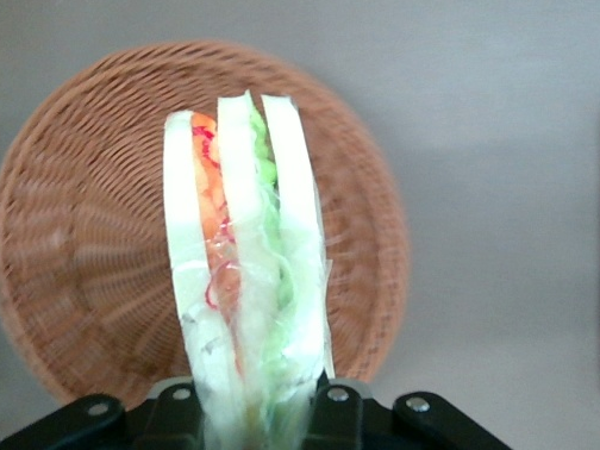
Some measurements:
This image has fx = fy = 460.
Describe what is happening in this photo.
A black gripper at the bottom edge holds a sandwich in clear wrapping, with white bread and layers of orange-red and green filling. Behind it is a round, brown woven basket with nothing visible inside. The basket sits on a plain grey surface.

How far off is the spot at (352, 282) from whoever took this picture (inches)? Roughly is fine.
13 in

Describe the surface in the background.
It is a plain, smooth-looking grey surface.

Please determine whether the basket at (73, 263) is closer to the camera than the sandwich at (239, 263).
Nope

